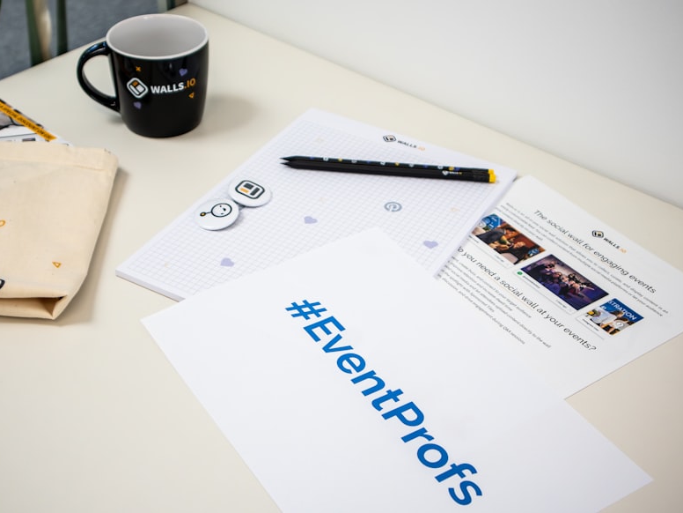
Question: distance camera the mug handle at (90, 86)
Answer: Maybe 80.8 centimetres.

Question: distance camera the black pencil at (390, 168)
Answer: Maybe 78.9 centimetres.

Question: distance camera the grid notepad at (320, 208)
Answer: Maybe 76.0 centimetres.

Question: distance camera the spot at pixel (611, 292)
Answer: Maybe 71.2 centimetres.

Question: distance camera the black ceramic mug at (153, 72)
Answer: Maybe 76.2 centimetres.

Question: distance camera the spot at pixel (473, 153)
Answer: Maybe 82.6 centimetres.

